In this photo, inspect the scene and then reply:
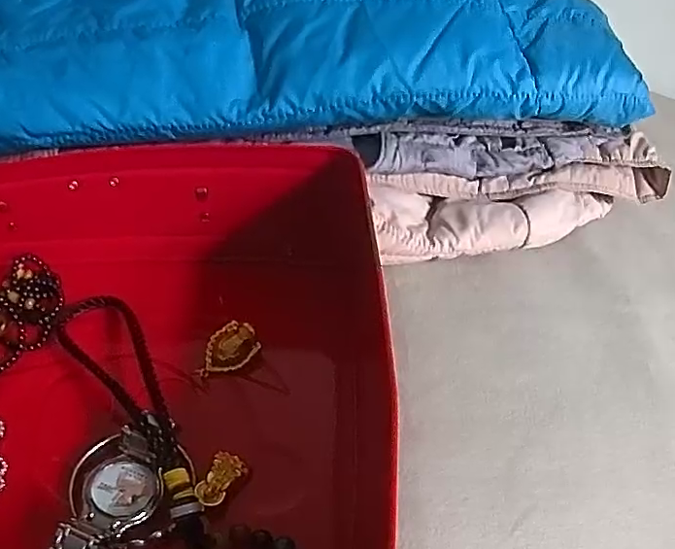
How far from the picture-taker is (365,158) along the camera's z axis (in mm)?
310

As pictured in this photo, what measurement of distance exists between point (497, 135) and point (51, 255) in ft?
0.84

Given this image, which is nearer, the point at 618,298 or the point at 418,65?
the point at 418,65

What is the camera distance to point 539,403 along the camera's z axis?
254mm

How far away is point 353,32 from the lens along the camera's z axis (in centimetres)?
29.6

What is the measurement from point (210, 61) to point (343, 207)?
0.11 m

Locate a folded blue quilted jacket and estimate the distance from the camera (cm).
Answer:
(244, 33), 30.5 cm

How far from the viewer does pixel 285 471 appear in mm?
217

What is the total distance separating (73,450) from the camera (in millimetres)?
214

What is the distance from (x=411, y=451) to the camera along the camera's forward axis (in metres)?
0.23

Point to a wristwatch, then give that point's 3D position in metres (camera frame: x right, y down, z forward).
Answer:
(118,504), at (-0.077, 0.082, 0.191)

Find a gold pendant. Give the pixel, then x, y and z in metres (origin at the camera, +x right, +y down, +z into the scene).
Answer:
(231, 349), at (-0.045, 0.032, 0.250)

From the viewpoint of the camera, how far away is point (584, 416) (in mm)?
252

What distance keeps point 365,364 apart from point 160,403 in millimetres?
78

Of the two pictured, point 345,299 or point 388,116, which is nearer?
point 345,299

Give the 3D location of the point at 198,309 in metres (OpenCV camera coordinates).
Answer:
(-0.065, 0.016, 0.276)

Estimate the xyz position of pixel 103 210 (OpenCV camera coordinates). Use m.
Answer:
(-0.113, -0.035, 0.279)

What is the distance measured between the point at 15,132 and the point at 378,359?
0.24 meters

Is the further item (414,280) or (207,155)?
(414,280)

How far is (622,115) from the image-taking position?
311 millimetres

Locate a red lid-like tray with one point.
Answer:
(375, 441)
